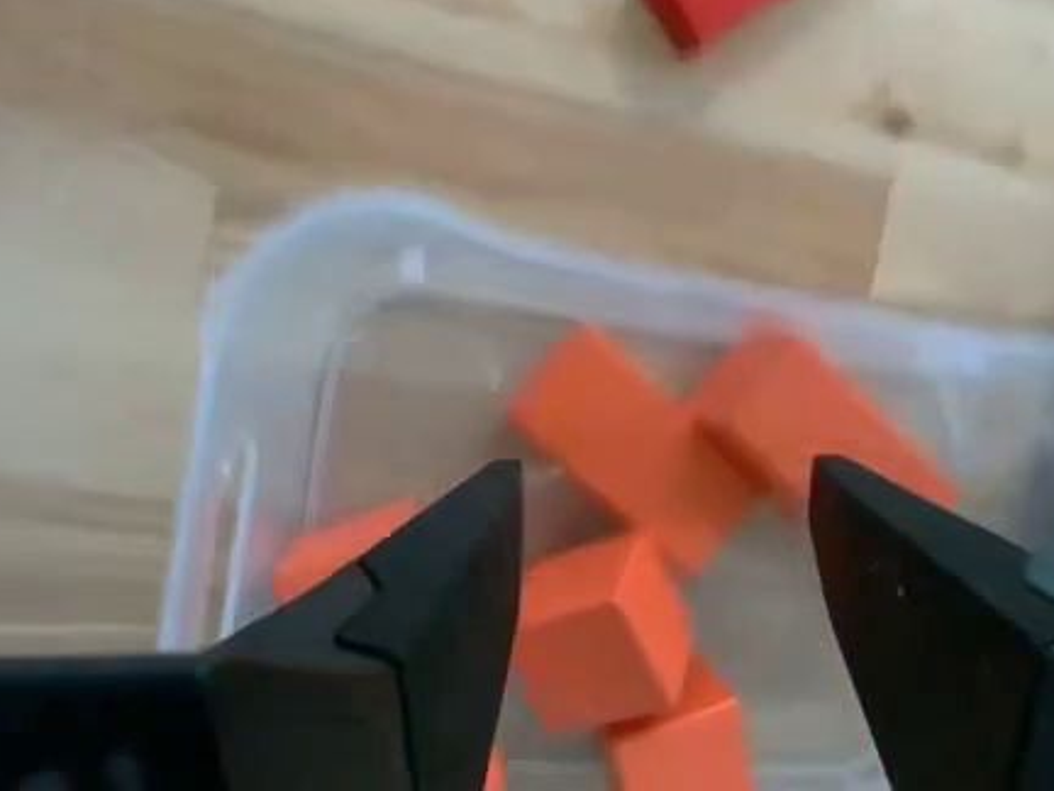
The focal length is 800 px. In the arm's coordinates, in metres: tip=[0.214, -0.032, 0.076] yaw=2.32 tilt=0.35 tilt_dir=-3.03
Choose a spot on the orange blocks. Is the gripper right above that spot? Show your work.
Orange blocks: at (635, 455)
Spot straight below the gripper: (580, 408)
Gap right in the image ≈ 0.013 m
Gap up in the image ≈ -0.011 m
Image right, in the arm's axes = (cos(yaw), sin(yaw)) = (cos(2.32), sin(2.32)) = (-0.681, 0.732)
Image up, in the arm's axes = (-sin(yaw), cos(yaw)) = (-0.732, -0.681)
Move = gap right × image right + gap up × image up = 0.013 × (-0.681, 0.732) + (-0.011) × (-0.732, -0.681) = (-0.001, 0.017) m
Goal = tip + move = (0.214, -0.032) + (-0.001, 0.017) = (0.213, -0.015) m
Length of the move = √((-0.001)² + 0.017²) = 0.017 m
Lined up (within 0.02 m)? 0.017 < 0.02, so yes
